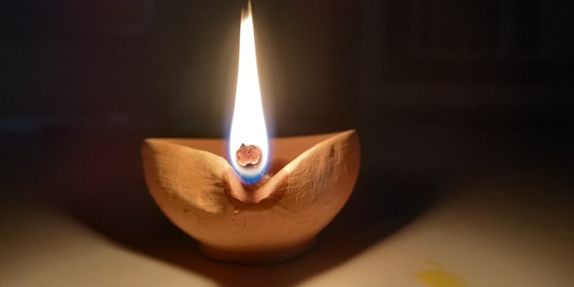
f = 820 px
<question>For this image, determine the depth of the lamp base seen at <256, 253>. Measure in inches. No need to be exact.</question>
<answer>10 inches</answer>
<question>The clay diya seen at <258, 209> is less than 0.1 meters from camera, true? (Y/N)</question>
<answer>N</answer>
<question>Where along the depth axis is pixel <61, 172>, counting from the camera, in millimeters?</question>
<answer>328 millimeters</answer>
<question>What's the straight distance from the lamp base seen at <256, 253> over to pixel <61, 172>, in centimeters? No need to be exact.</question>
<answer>11 centimeters</answer>
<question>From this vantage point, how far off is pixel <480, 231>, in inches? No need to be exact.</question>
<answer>11 inches</answer>
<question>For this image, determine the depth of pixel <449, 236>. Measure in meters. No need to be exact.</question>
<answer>0.26 meters</answer>
